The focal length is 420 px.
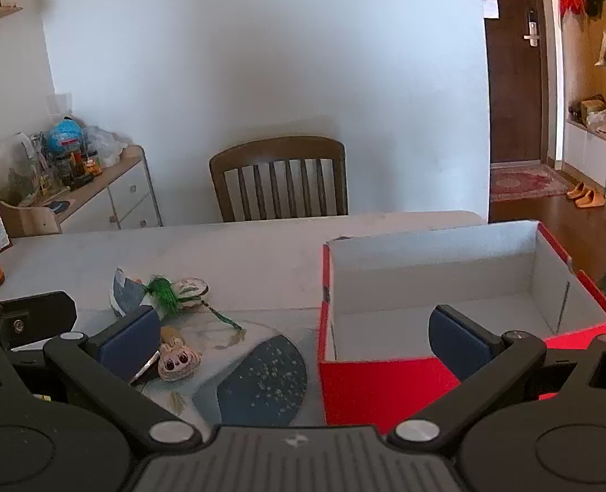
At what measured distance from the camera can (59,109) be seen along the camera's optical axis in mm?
1389

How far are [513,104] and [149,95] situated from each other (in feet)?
8.508

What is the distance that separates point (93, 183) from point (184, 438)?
4.421 ft

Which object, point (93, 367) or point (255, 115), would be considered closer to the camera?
point (93, 367)

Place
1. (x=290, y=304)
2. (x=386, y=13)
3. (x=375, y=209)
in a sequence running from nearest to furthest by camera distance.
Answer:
1. (x=290, y=304)
2. (x=386, y=13)
3. (x=375, y=209)

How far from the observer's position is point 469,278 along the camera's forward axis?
0.512 metres

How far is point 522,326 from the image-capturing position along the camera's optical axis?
46.2cm

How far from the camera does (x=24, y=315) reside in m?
0.136

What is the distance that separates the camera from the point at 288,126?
1.417 m

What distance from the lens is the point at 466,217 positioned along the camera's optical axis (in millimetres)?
744

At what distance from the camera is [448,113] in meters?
1.354

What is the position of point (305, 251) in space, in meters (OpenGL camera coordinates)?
(0.004, -0.010, -0.713)

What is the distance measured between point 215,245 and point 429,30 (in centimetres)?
102.8

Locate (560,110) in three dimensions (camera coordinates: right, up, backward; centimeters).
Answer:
(191.8, 95.7, -255.3)

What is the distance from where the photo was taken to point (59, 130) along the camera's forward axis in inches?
51.79

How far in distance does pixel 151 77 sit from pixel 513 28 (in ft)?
8.400

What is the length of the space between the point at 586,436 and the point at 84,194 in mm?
1304

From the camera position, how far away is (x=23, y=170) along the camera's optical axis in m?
1.108

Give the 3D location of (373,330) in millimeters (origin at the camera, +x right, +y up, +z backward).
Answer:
(87, -106, -511)

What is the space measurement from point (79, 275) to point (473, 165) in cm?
132.1

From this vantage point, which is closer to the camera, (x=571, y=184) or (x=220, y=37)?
(x=220, y=37)

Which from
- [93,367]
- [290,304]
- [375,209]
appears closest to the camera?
[93,367]

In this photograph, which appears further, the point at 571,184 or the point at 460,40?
the point at 571,184
